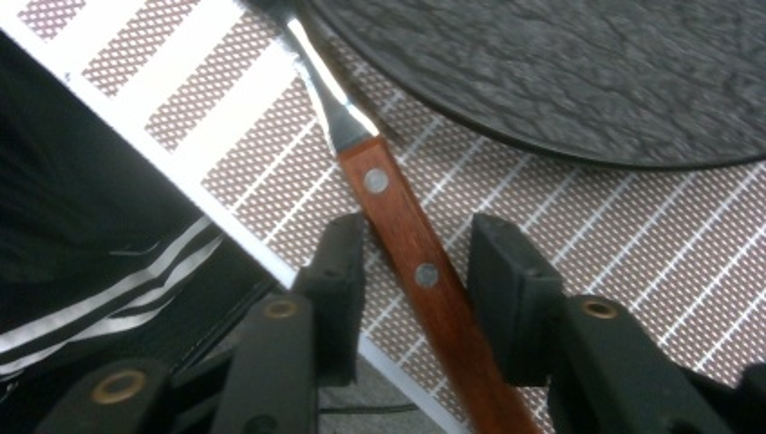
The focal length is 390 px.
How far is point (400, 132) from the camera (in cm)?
11.1
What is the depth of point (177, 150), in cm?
11.0
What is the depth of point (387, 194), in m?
0.09
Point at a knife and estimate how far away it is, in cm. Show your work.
Location: (490, 400)
Edge pixels: (372, 227), (418, 203)
Span in the image = √((418 - 372)² + (227 - 203)²) = 52 px
True span ≈ 1.2 cm
Distance = focal length × true span / span in the image = 390 × 1.2 / 52 = 9.0 cm
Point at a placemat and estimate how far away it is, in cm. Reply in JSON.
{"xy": [176, 66], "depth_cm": 11.0}
